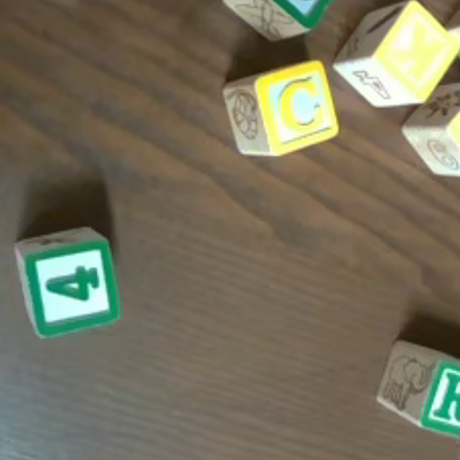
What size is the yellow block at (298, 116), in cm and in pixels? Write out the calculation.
True span ≈ 2.9 cm
Opposite edges: (287, 69), (306, 144)
Apparent span = √((306 - 287)² + (144 - 69)²) = 77 px
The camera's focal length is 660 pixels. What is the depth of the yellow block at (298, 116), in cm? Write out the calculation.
Depth = focal length · true span / apparent span = 660 · 2.9 / 77 = 24.9 cm
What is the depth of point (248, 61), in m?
0.27
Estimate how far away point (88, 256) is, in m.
0.23
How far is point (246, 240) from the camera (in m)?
0.28
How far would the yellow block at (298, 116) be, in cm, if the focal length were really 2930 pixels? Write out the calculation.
Depth = focal length · true span / apparent span = 2930 · 2.9 / 77 = 110.4 cm
